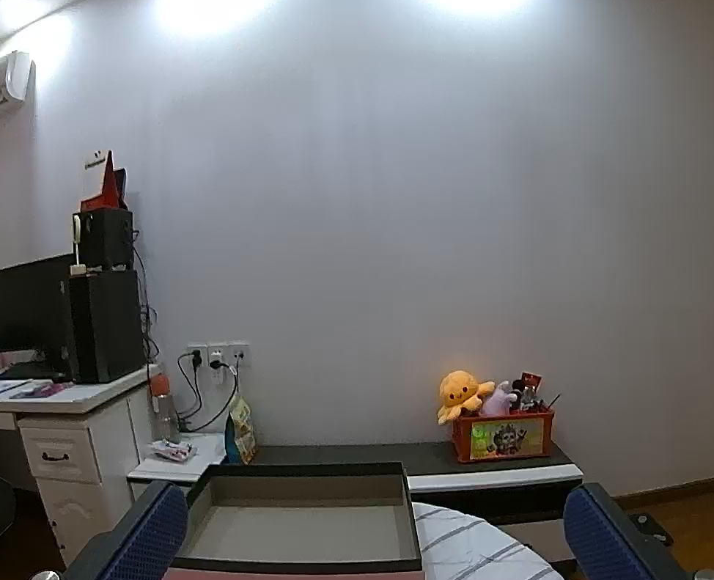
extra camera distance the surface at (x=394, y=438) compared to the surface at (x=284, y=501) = 98 cm.
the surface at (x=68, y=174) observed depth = 158 cm.
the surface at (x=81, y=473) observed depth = 105 cm.
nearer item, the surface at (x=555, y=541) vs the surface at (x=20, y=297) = The surface at (x=555, y=541).
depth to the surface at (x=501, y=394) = 134 cm.
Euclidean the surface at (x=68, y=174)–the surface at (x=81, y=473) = 122 cm.
